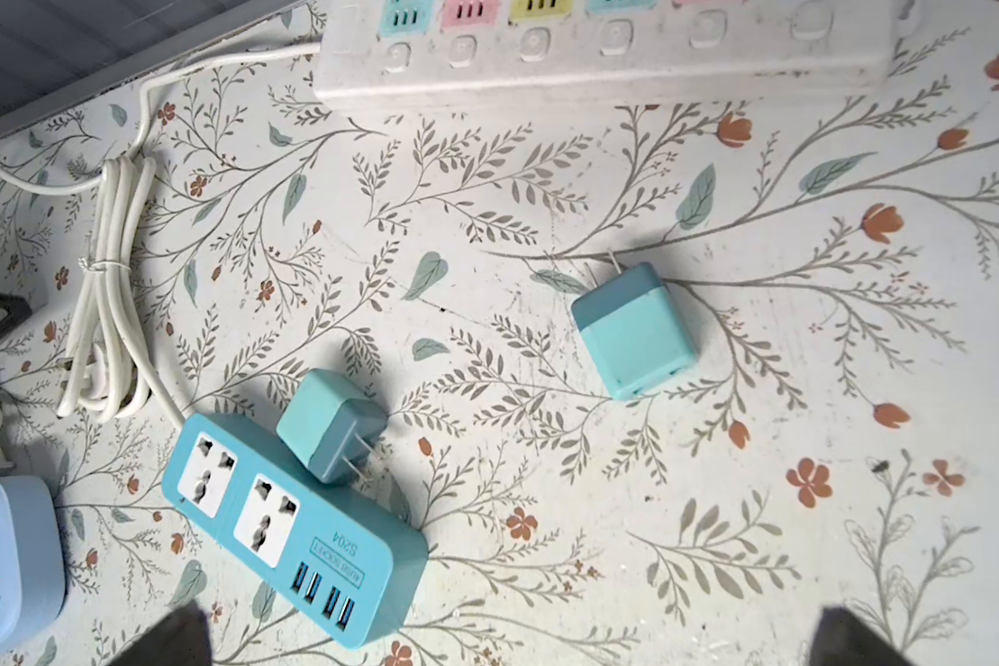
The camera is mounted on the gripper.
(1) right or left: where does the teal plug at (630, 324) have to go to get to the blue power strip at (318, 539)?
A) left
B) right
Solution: A
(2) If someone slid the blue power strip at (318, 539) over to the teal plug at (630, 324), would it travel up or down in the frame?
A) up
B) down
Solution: A
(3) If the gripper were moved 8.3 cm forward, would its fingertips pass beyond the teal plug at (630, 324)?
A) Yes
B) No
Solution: B
